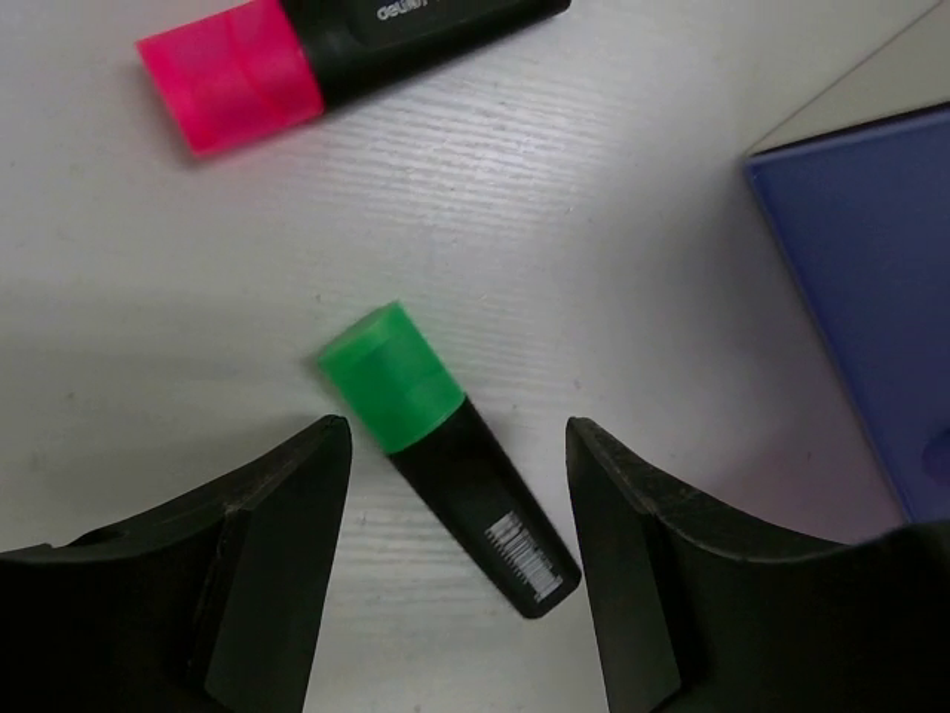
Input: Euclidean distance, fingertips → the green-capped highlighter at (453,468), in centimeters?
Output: about 1.6 cm
